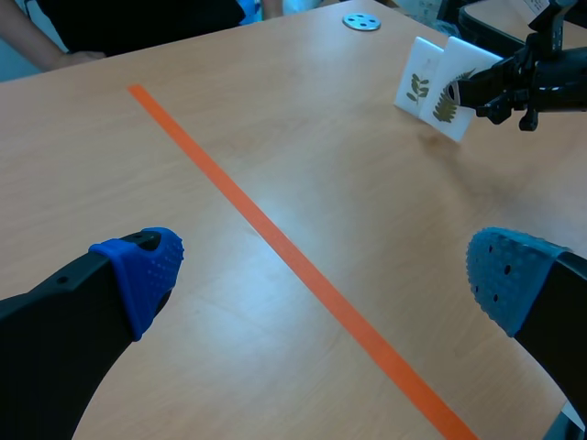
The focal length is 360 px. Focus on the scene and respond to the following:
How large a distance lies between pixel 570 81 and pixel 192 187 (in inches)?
14.93

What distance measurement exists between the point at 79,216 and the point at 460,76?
0.46 meters

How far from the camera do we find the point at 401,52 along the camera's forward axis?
638 mm

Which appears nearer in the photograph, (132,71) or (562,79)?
(562,79)

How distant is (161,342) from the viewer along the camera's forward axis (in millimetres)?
286

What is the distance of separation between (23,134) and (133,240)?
445 millimetres

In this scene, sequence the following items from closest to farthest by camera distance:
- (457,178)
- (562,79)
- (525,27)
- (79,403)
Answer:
(79,403) < (562,79) < (457,178) < (525,27)

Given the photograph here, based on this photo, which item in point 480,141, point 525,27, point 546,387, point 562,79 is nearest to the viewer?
point 546,387

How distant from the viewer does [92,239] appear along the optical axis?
33.9cm

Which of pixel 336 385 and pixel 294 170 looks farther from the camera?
pixel 294 170

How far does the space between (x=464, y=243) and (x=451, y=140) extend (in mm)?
179

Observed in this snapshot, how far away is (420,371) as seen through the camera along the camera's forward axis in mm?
290

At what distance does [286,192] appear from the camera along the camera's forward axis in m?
0.40

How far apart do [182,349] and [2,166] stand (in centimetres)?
29.9

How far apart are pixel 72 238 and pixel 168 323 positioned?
0.13 meters

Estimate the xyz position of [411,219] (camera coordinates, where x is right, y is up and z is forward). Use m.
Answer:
(0.125, 0.009, 0.392)

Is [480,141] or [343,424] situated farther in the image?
[480,141]

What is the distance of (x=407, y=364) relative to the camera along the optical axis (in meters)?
0.29

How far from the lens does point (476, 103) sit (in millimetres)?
407

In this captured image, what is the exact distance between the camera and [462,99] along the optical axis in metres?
0.42

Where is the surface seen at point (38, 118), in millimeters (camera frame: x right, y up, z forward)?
(-317, 135, 440)

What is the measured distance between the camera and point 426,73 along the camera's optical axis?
0.48 meters

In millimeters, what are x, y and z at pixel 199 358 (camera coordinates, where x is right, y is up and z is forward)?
(-76, -103, 281)
